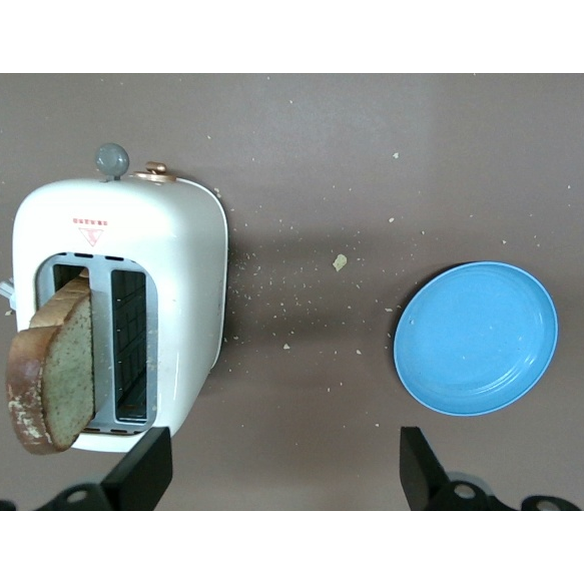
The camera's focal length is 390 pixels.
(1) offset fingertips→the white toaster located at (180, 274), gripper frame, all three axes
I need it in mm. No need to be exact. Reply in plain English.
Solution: Travel 88 mm to the left, 61 mm up and 128 mm forward.
